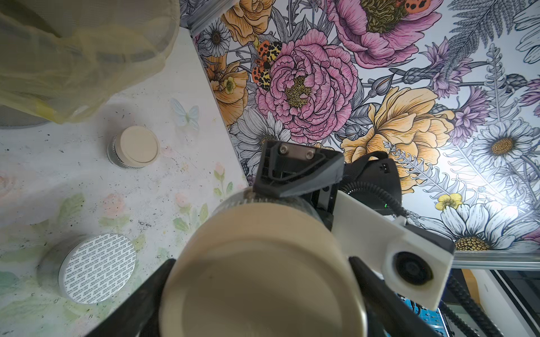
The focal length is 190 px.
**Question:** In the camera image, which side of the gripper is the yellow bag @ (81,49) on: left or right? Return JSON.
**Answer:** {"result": "left"}

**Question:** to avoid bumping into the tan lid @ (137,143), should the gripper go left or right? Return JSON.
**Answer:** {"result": "right"}

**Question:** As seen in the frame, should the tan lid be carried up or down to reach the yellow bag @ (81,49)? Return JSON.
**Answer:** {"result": "up"}

